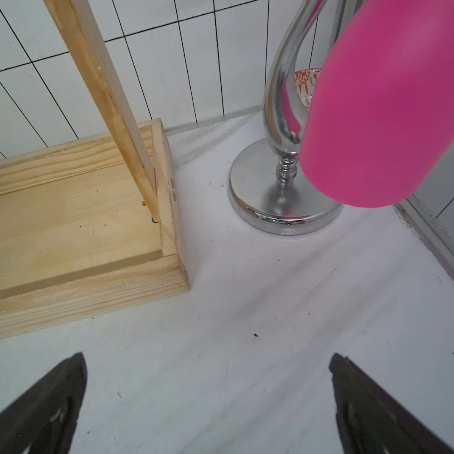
Query: Do we move right or left to line up with the silver stand located at (275, 199)? Return JSON.
Result: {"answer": "right"}
Query: would 0.12 meters of forward travel leave the gripper short of the silver stand located at (275, 199)
Return JSON.
Result: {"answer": true}
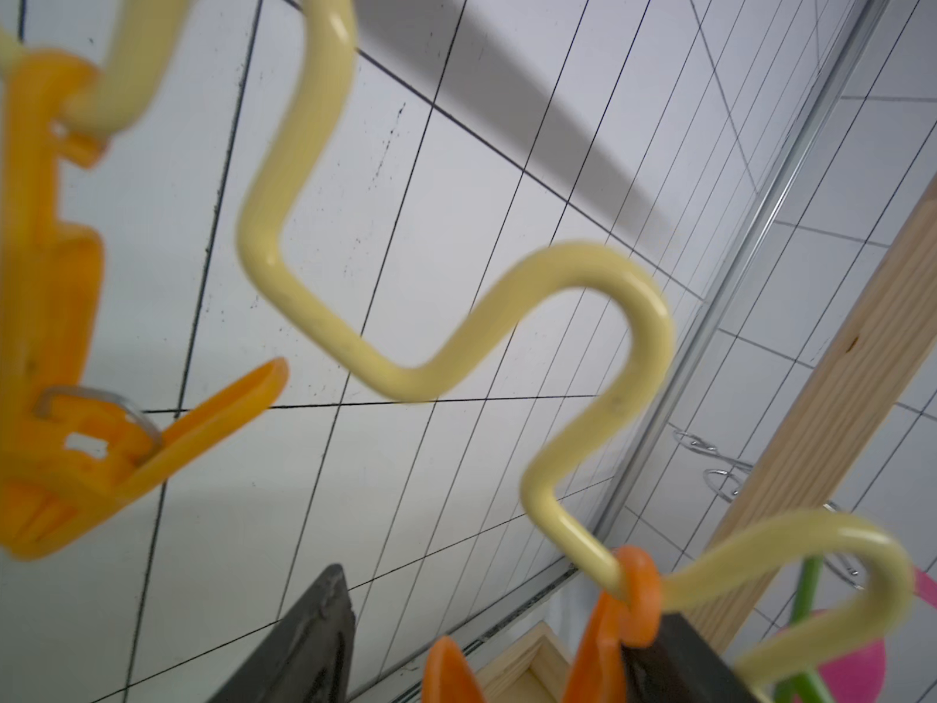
Query: Do we move right or left to line up with the orange clothespin located at (622, 623)? Return JSON.
Result: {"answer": "right"}
